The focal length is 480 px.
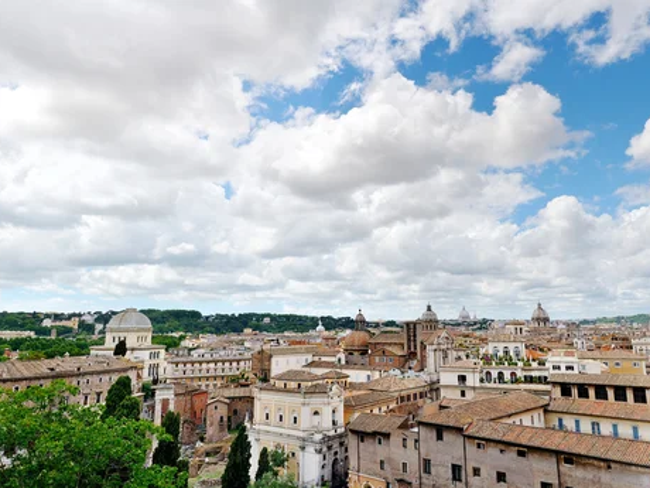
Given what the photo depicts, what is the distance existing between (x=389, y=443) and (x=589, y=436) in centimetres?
1717

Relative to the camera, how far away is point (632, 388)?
39.0 metres

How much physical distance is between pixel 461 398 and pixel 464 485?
2237 centimetres

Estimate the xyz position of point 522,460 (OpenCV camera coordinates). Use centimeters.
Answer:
(1381, 1516, 3264)

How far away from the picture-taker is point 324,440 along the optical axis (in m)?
49.0

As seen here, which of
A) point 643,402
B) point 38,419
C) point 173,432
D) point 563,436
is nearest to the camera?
point 38,419

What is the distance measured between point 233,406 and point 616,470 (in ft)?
193

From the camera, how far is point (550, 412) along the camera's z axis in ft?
139

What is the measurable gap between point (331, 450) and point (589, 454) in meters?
27.3

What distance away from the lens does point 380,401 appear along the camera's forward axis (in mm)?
55067

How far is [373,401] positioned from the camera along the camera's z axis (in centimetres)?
5491

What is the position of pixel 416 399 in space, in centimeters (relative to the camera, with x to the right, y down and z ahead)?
(1180, 2007, 6100)

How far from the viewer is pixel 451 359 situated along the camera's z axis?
233 feet

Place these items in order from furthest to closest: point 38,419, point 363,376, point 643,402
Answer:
point 363,376 → point 643,402 → point 38,419

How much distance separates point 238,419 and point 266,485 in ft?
130

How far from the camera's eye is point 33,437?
75.1 ft

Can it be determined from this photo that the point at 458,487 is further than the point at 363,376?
No

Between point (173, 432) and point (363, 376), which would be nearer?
point (173, 432)

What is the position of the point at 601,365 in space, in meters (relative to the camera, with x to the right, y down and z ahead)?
(32.05, 14.15, 53.49)

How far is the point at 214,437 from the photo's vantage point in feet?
238

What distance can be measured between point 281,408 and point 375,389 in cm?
1308

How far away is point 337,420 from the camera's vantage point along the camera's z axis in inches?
2027

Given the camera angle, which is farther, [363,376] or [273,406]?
[363,376]
